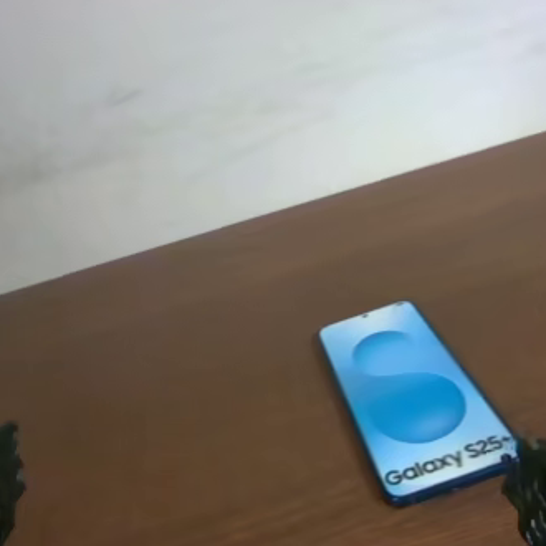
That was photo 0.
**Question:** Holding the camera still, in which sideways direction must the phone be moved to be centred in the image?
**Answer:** left

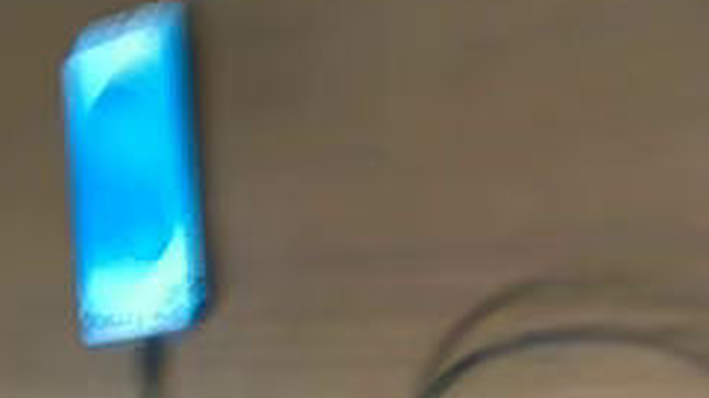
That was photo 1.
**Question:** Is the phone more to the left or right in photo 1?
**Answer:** left

